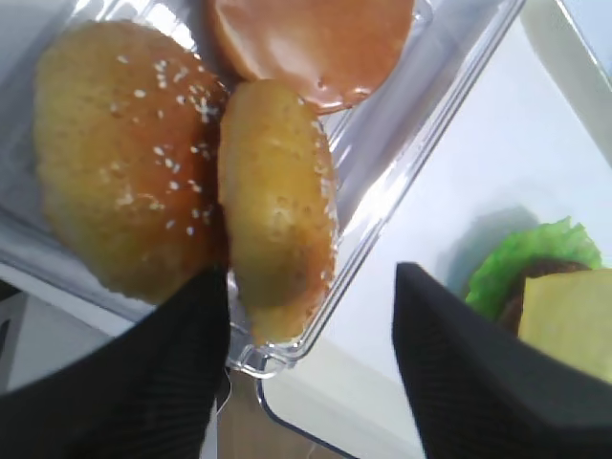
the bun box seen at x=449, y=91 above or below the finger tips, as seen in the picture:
Above.
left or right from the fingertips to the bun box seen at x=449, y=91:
Right.
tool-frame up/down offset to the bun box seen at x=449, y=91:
Up 4 cm.
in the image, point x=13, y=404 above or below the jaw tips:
Below.
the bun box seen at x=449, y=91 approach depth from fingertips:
14 cm.
